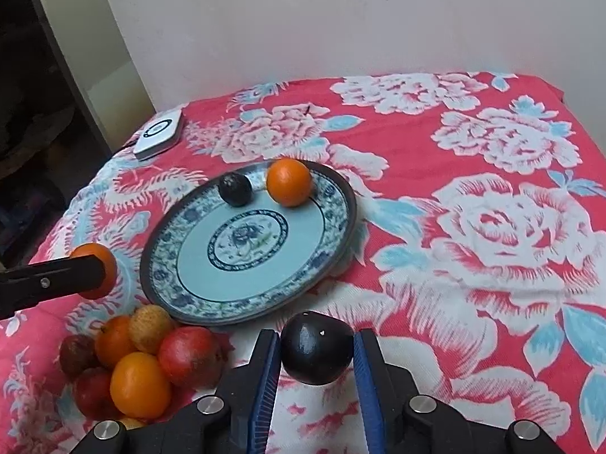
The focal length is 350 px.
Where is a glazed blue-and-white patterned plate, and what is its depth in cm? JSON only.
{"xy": [216, 261], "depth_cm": 21.5}
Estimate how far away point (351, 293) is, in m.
0.176
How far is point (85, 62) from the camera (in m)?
1.071
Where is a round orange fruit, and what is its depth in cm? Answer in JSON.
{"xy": [113, 340], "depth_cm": 16.0}
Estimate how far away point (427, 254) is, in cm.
18.5
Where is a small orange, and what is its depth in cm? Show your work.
Location: (288, 182)
Endpoints: (288, 158), (288, 207)
Apparent size = 207 - 158 = 49 px
Physical size ≈ 3.2 cm
Distance = focal length * physical size / apparent size = 350 * 3.2 / 49 = 22.9 cm
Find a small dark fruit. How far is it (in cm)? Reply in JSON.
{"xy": [316, 343], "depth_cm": 11.8}
